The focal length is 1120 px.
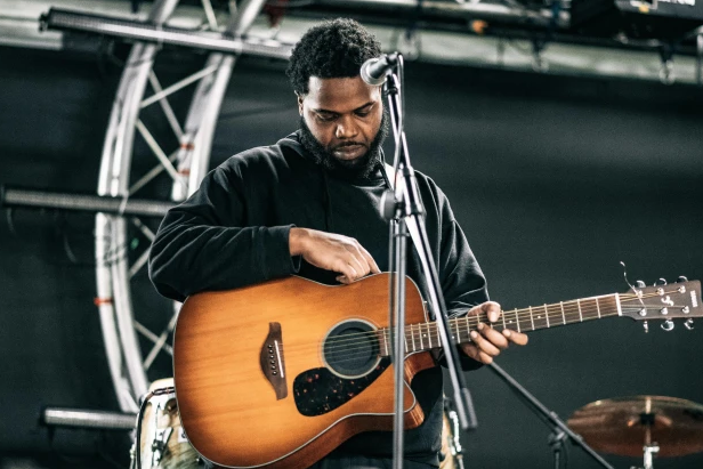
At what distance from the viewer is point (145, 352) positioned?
7607 millimetres

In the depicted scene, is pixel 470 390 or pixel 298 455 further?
pixel 470 390

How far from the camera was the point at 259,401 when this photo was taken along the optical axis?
3.20 metres

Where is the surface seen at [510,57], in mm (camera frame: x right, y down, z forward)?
(1206, -1340, 8458)

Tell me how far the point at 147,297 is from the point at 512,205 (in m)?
2.72

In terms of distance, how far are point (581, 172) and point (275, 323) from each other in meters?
5.49

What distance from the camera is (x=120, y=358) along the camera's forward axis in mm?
6912

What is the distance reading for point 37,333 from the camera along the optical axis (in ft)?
24.5

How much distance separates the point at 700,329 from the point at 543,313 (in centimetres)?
554

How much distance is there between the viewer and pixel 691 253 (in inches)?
331

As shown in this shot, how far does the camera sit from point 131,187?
7723 mm

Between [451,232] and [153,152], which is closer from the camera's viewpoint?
[451,232]

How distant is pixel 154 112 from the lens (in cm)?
787

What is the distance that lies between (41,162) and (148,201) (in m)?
1.21

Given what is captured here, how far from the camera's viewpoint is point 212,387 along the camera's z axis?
3.25m

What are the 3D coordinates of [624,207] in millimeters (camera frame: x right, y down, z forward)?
(2058, -206, 8388)

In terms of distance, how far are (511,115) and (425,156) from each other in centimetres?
76

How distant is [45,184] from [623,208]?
165 inches

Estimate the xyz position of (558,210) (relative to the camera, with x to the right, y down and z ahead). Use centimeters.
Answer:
(154, -18, 831)

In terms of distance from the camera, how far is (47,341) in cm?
749

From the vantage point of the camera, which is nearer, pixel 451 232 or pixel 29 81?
pixel 451 232
